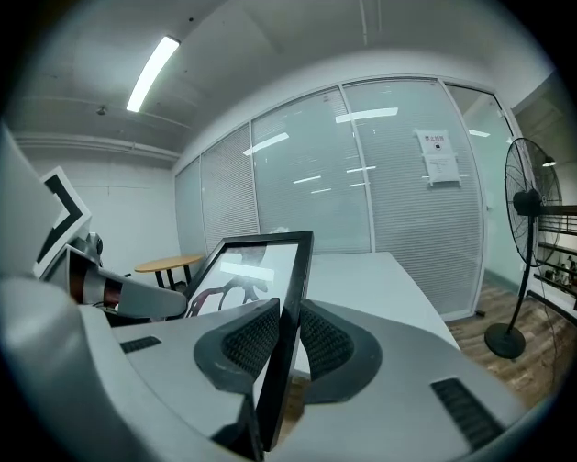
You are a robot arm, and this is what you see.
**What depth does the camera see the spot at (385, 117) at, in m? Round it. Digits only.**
0.87

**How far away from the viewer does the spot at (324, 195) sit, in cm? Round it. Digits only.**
117

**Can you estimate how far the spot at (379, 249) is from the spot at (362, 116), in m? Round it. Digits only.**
1.19

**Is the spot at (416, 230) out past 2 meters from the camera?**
no

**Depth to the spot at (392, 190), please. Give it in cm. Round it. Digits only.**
93

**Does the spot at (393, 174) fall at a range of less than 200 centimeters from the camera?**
yes

